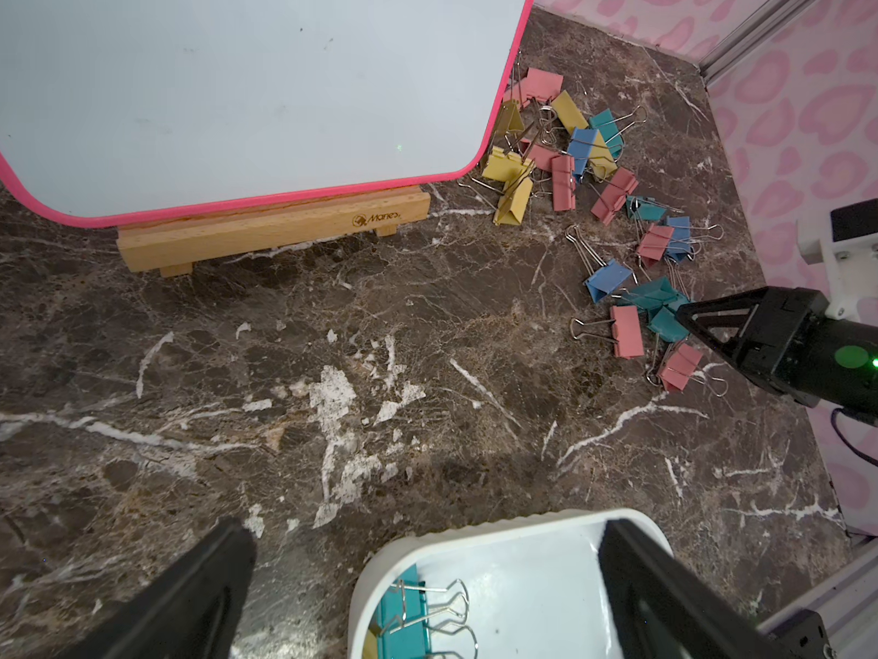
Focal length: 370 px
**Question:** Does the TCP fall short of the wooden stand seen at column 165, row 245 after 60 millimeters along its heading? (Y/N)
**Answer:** Y

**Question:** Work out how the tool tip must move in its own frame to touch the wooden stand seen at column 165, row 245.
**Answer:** Left: 0.143 meters, up: 0.034 meters, forward: 0.137 meters

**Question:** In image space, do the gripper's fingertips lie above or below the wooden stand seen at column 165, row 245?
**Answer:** Below

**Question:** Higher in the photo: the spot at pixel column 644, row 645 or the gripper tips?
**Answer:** The gripper tips

